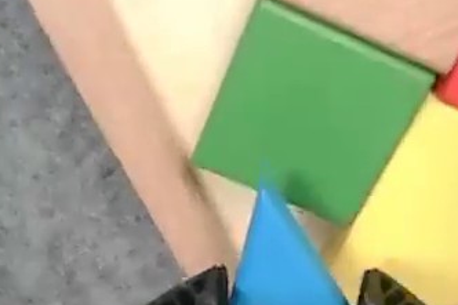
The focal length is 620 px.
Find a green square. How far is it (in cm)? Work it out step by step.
Position in the image: (315, 106)
Opposite edges: (225, 78), (392, 152)
Size in pixels = √((392 - 225)² + (152 - 78)²) = 183 px
Actual size ≈ 3.4 cm
Distance from the camera = focal length × actual size / size in pixels = 620 × 3.4 / 183 = 11.5 cm
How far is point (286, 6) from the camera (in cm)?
10.9
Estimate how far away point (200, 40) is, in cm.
11.9
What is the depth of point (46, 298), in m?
0.152
